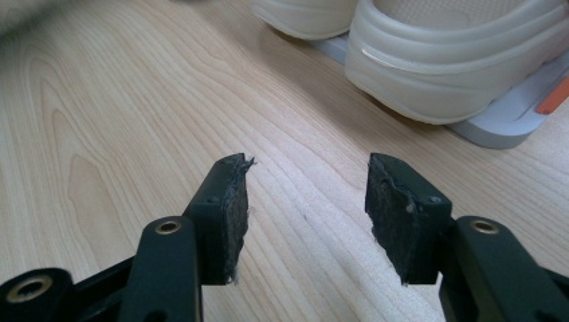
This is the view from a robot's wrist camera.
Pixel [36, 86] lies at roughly 25.2cm from the camera.
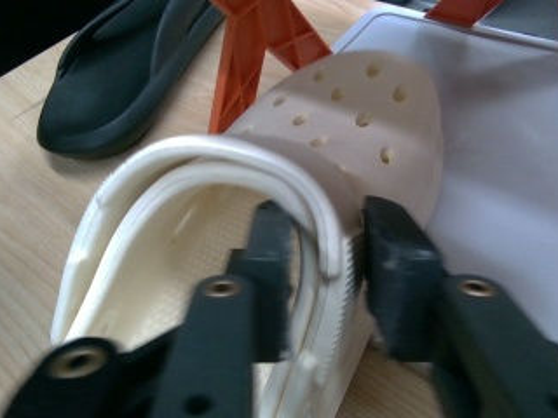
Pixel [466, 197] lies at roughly 20.2cm from the camera.
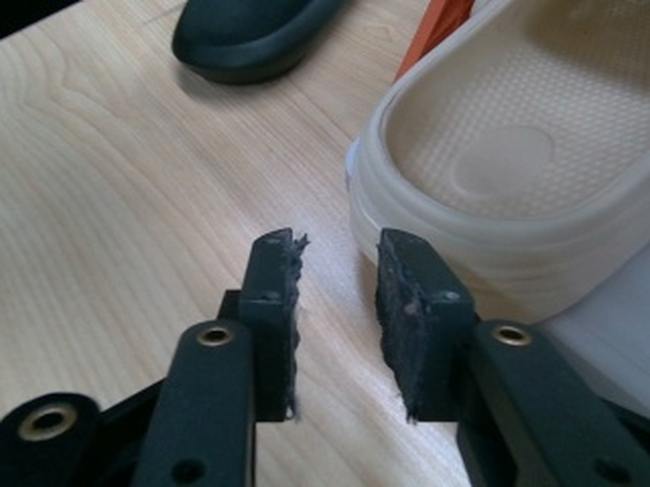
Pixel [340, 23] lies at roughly 27.0cm from the camera.
